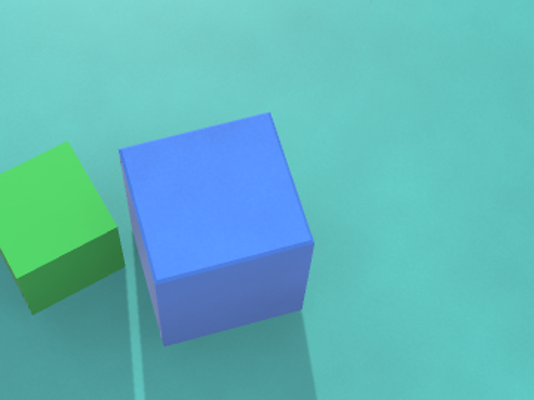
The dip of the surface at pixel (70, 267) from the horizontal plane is 90°.
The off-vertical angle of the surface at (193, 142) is 90°.
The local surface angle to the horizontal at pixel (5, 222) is 0°.
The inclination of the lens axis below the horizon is 66°.
